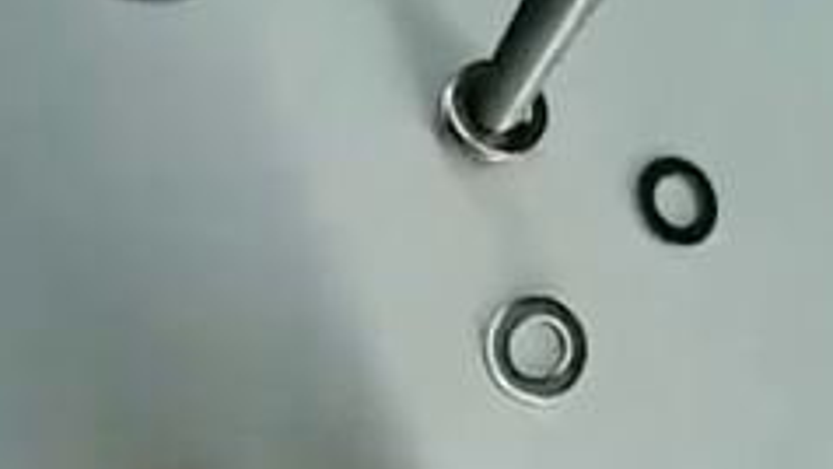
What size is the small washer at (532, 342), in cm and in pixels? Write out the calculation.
Real span ≈ 1.9 cm
Edges: (512, 301), (559, 395)
Span in the image = sqrt((559 - 512)^2 + (395 - 301)^2) = 105 px
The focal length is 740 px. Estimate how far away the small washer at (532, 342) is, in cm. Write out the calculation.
Distance from the camera = focal length * real span / span in the image = 740 * 1.9 / 105 = 13.4 cm
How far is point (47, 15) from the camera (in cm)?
14.2
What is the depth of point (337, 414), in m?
0.127
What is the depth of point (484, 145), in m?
0.132
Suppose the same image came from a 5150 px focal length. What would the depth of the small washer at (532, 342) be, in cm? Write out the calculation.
Distance from the camera = focal length * real span / span in the image = 5150 * 1.9 / 105 = 93.2 cm
